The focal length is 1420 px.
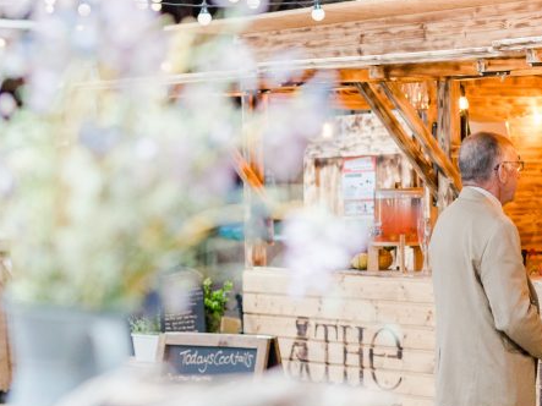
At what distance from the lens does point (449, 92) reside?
21.7ft

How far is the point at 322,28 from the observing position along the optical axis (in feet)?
22.1

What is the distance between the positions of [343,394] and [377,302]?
4859mm

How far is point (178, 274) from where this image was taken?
6.94 feet

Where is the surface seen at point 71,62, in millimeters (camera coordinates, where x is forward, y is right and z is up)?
(1708, -241, 170)

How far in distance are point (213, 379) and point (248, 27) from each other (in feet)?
5.61

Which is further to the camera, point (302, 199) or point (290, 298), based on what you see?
point (302, 199)

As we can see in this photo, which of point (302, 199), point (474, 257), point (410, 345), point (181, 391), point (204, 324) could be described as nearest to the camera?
point (181, 391)

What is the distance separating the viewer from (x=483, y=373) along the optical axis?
16.3 feet

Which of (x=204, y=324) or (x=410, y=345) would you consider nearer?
(x=410, y=345)

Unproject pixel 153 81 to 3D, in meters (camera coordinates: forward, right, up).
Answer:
(1.67, -0.14, 0.14)

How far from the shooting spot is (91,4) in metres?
1.77

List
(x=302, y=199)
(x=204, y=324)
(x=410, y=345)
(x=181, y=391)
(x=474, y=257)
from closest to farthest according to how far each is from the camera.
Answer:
1. (x=181, y=391)
2. (x=474, y=257)
3. (x=410, y=345)
4. (x=204, y=324)
5. (x=302, y=199)

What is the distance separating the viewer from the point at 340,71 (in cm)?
655

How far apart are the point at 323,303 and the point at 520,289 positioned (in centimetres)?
186

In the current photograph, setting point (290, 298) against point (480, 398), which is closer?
point (480, 398)

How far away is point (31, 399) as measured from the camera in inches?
66.8

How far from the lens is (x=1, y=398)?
952 cm

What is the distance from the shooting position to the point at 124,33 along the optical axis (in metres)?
1.64

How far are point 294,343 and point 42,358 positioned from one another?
5.13m

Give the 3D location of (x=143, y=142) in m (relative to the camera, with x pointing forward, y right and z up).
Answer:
(1.61, -0.15, 0.07)

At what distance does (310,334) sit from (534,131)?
383cm

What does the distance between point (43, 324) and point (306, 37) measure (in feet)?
17.0
